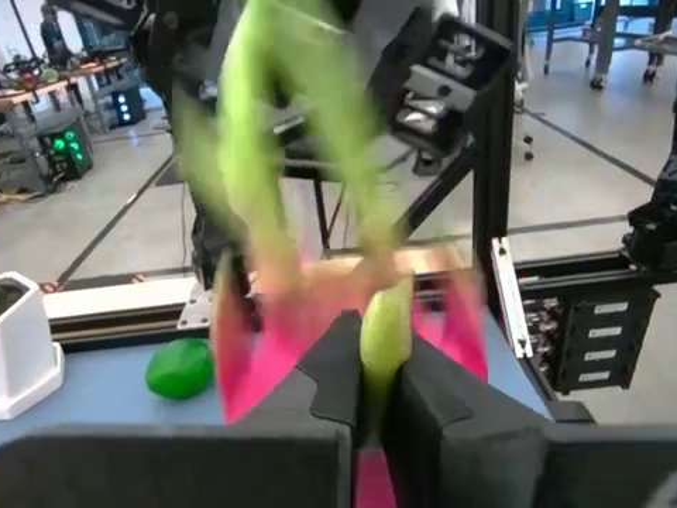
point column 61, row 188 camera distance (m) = 4.22
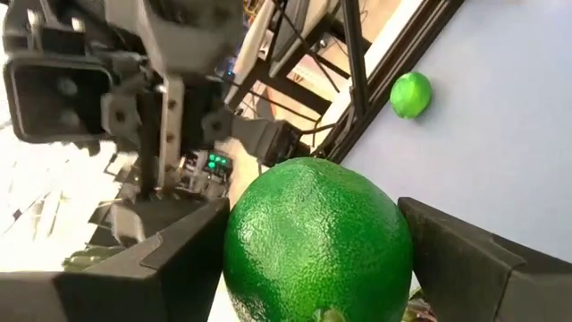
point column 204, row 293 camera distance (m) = 0.08
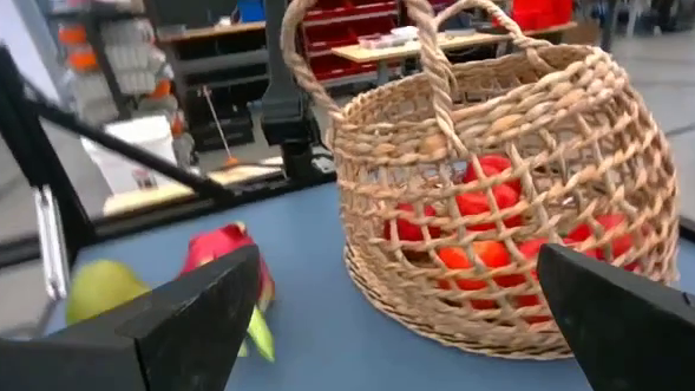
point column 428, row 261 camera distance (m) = 0.30
